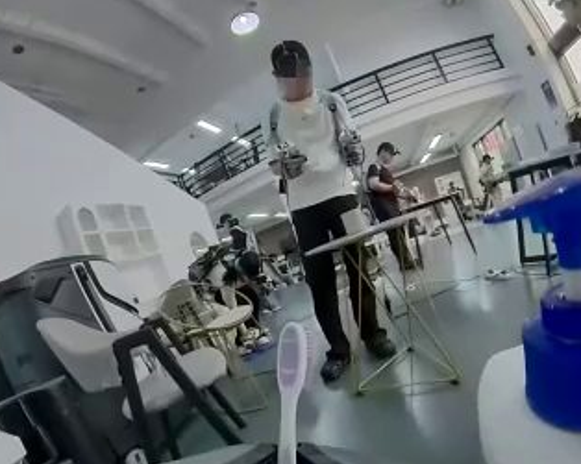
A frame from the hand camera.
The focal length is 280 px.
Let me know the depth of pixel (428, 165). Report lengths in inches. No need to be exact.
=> 281 inches
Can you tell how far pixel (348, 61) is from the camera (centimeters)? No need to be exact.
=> 596 centimeters
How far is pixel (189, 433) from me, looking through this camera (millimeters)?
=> 1090 millimeters
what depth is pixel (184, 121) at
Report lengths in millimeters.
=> 6720 millimeters
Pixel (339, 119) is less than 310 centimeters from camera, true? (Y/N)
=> Y
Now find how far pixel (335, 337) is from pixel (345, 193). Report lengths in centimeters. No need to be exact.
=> 78 centimeters
